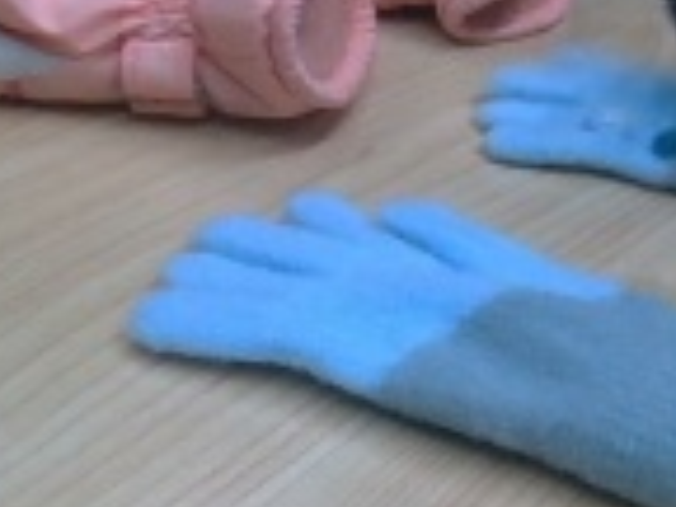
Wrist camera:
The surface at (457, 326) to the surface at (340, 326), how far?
24 millimeters

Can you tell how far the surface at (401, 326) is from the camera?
209 millimeters

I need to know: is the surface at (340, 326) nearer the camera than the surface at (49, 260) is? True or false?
true

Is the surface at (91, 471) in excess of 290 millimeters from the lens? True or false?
false

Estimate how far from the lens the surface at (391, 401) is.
197 millimeters

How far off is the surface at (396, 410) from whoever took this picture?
199 millimeters

